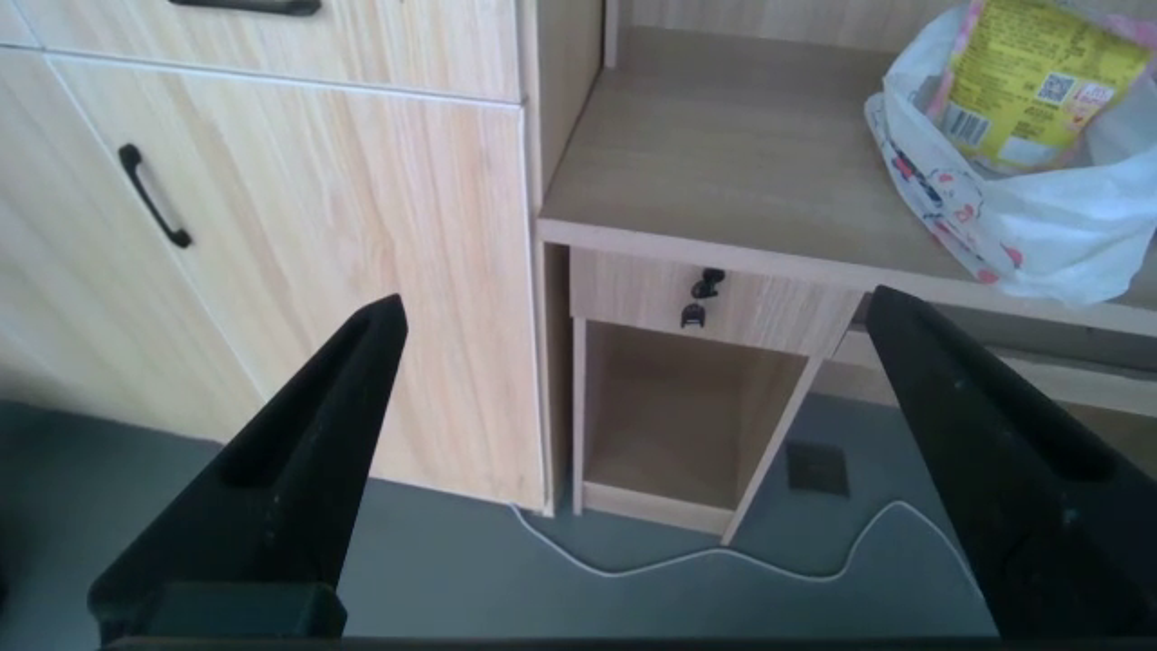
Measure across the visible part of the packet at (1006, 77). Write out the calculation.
Real size ≈ 14.0 cm
Opposite edges: (953, 51), (1090, 120)
Apparent size = √((1090 - 953)² + (120 - 51)²) = 153 px
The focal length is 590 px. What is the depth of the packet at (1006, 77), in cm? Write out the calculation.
Distance from the camera = focal length × real size / apparent size = 590 × 14.0 / 153 = 54.0 cm
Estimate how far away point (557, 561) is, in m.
1.03
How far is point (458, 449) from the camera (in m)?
0.91
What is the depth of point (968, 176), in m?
0.50
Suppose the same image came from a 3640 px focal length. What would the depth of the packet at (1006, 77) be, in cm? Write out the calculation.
Distance from the camera = focal length × real size / apparent size = 3640 × 14.0 / 153 = 333.1 cm
